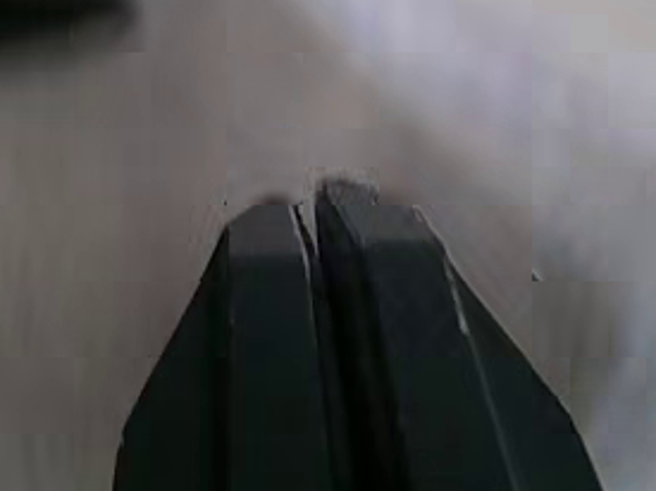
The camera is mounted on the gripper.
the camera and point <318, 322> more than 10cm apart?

nope

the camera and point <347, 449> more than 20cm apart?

nope

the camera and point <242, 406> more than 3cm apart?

yep

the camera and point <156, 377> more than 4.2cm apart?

yep

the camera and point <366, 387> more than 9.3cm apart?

nope

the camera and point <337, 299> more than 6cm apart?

yep

